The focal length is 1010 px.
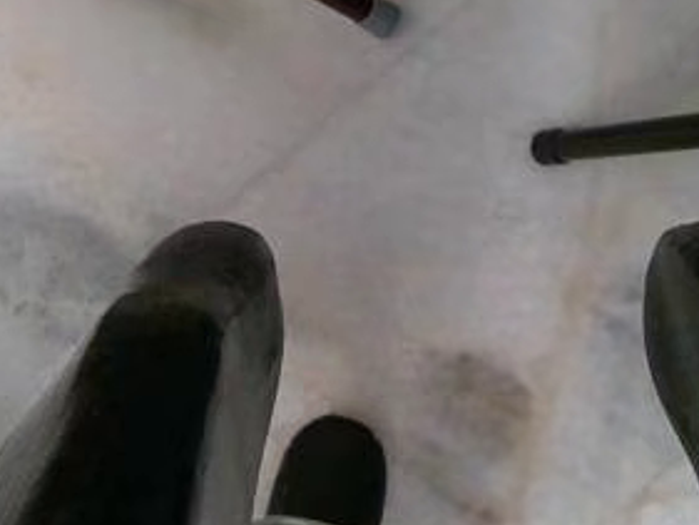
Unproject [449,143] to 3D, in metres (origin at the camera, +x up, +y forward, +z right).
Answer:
(0.081, 0.690, 0.068)

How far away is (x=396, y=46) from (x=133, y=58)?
18.4cm

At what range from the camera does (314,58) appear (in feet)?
2.283

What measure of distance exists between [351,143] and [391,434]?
0.642 feet

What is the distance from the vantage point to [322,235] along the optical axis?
2.245 ft

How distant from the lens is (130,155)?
0.688 m

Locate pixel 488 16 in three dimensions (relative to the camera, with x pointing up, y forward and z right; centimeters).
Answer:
(17.1, 69.9, 9.7)

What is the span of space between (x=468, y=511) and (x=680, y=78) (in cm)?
32.5

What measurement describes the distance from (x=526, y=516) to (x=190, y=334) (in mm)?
632

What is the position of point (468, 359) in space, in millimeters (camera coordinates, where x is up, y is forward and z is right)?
(-64, 677, 78)

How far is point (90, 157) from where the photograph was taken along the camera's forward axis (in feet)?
2.256

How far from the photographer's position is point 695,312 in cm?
8.9

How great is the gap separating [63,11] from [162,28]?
0.072m

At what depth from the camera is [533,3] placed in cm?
70.0

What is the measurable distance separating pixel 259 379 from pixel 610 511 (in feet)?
2.039

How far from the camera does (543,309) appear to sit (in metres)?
0.679

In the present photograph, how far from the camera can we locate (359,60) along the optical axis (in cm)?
69.6

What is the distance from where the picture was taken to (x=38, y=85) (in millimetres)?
693
